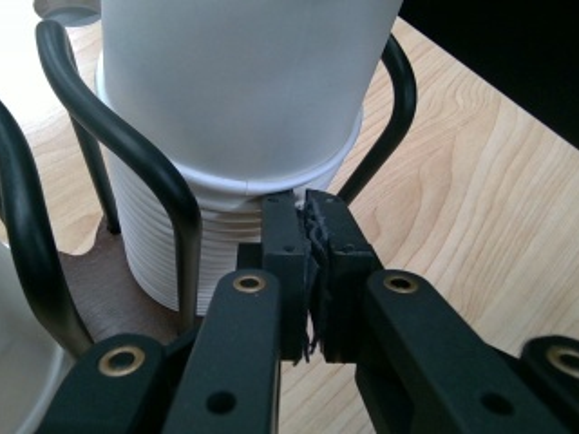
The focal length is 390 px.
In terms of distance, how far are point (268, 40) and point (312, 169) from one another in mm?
31

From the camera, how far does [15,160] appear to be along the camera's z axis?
0.066 meters

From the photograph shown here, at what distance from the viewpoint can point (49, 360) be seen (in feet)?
0.352

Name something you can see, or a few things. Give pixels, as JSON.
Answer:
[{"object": "black wire holder", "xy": [140, 154]}]

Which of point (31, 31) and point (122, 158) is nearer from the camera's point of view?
point (122, 158)

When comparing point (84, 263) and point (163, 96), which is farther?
point (84, 263)

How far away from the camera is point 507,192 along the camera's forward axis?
0.980 feet

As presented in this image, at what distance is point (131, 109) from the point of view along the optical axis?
0.091 m

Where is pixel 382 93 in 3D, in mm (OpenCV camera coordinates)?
(74, -100, 321)

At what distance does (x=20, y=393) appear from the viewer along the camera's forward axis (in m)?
0.097

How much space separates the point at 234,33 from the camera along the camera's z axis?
0.231ft

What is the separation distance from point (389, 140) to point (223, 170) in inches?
2.48

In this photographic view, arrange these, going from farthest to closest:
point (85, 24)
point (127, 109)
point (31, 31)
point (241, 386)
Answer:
point (85, 24)
point (31, 31)
point (127, 109)
point (241, 386)

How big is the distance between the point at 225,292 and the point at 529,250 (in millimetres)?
267

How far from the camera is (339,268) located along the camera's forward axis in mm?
76

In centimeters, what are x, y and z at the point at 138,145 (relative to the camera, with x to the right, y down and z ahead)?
(-2.8, -1.3, 7.2)

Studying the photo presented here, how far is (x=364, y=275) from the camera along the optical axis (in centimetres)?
7.6

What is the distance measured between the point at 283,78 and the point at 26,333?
0.088 metres
